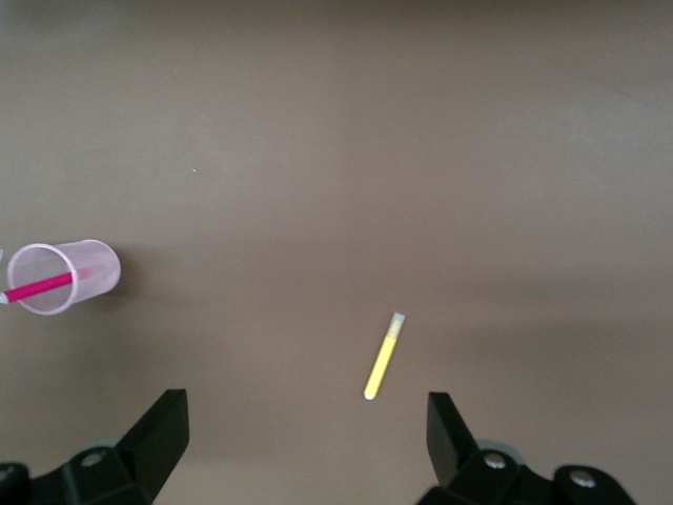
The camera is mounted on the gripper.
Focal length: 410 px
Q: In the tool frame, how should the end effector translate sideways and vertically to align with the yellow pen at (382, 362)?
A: Right by 0.075 metres and down by 0.140 metres
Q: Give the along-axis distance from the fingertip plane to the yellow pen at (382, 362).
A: Approx. 0.398 metres
